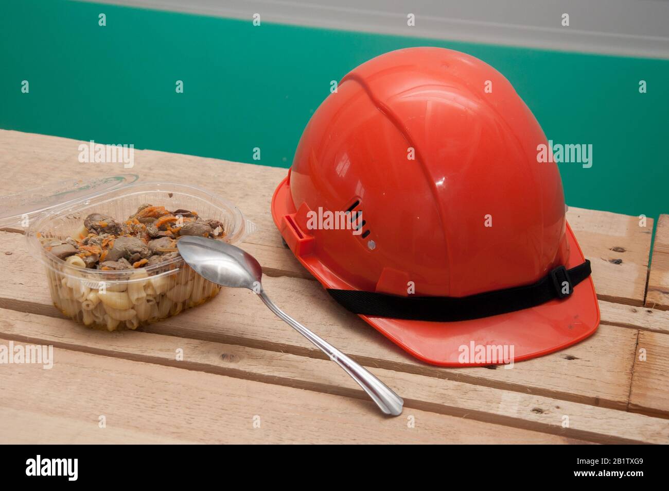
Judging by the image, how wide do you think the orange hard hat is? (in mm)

228

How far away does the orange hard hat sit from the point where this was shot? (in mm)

660

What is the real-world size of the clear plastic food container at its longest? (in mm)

146

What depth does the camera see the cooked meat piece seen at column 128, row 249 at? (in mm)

669

